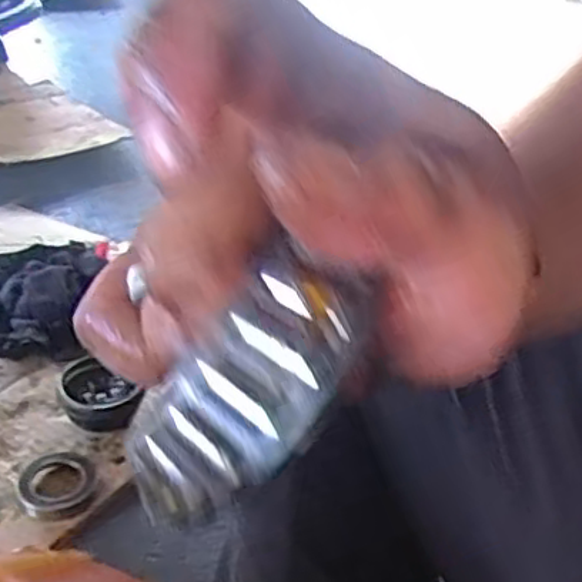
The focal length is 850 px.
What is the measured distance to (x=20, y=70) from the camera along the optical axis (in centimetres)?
165.1

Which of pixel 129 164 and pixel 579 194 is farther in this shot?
pixel 129 164

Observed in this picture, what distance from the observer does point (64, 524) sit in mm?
631

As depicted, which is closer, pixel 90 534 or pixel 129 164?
pixel 90 534

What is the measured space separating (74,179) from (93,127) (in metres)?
0.139

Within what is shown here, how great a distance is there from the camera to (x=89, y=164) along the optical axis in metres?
1.131

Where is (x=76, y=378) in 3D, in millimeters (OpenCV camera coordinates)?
(-186, 76, 731)

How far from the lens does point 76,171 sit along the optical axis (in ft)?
3.669

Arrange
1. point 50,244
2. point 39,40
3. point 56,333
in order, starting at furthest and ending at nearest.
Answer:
point 39,40
point 50,244
point 56,333

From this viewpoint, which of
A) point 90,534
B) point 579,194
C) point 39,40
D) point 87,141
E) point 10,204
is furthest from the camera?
point 39,40

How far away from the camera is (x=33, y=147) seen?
3.814ft

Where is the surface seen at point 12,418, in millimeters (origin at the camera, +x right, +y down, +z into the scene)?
(-241, 110, 728)

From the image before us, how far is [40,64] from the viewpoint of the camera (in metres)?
1.648

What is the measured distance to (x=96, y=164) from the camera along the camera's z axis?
113.5cm

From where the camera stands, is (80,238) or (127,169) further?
(127,169)

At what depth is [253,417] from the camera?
0.497 feet

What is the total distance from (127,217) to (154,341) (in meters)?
0.888

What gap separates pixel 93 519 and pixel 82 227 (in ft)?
1.547

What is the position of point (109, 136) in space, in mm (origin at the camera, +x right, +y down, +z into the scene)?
(-251, -213, 1192)

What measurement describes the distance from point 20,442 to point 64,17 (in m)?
1.189

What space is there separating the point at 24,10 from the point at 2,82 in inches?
4.69

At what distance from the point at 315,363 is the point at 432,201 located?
1.45 inches

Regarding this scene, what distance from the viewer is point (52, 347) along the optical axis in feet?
2.616
